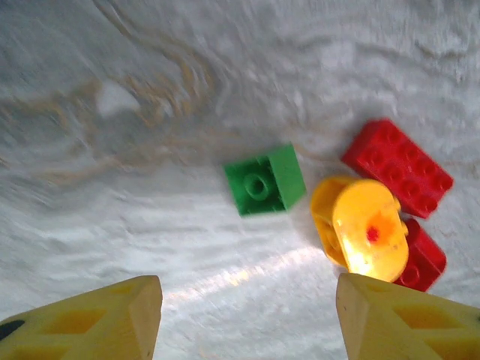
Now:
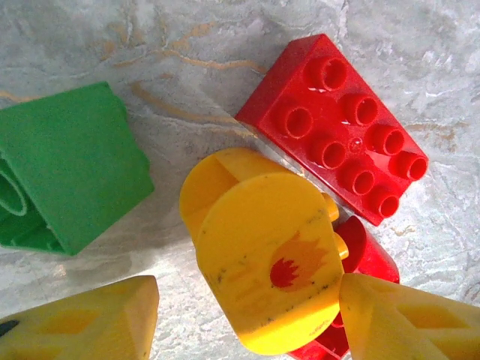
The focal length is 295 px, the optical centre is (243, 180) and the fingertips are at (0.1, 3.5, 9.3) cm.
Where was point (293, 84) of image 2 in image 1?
[374, 141]
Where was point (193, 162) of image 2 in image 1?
[319, 181]
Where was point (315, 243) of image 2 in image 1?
[389, 219]
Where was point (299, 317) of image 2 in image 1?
[382, 262]
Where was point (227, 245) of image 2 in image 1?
[346, 214]
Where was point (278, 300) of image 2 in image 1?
[370, 249]
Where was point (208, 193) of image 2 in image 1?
[328, 196]
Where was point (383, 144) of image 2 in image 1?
[423, 170]
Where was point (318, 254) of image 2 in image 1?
[390, 226]
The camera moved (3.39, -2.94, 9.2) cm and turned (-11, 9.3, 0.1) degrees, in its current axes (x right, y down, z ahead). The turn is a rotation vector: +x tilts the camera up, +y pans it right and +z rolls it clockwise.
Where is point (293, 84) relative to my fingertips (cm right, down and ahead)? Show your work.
Match in image 1: (374, 141)
Lens distortion: small, but there's too little parallax to triangulate reliably
Estimated depth ~ 8.0 cm
Right of the camera = (x - centre x) * depth / focal length = (293 - 243) * 8.0 / 295 = 1.4 cm
Down from the camera = (y - centre y) * depth / focal length = (84 - 180) * 8.0 / 295 = -2.6 cm
From the fingertips = (right, down, depth) - fingertips = (1.4, -2.6, 8.0) - (0.1, 3.5, 9.3) = (1.3, -6.1, -1.3) cm
Between the fingers? no
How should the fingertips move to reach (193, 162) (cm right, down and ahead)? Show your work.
Match in image 1: (319, 181)
Lens distortion: small
With the camera's turn undone = (319, 181) rotated by (11, -9.3, -0.1) degrees = (270, 124)
Parallax in x = 270 - 193 = 77 px
Pixels from centre = 270 - 243 = 27 px
Depth = (focal length * move right - pixels from centre * move ahead) / parallax = (295 * 3.39 - 27 * 9.2) / 77 = (1000.05 - 248.4) / 77 = 751.65 / 77 = 9.8 cm
Right of the camera = (x - centre x) * depth / focal length = (193 - 243) * 9.8 / 295 = -1.7 cm
Down from the camera = (y - centre y) * depth / focal length = (162 - 180) * 9.8 / 295 = -0.6 cm
From the fingertips = (right, down, depth) - fingertips = (-1.7, -0.6, 9.8) - (0.1, 3.5, 9.3) = (-1.8, -4.1, 0.5) cm
Between the fingers? no
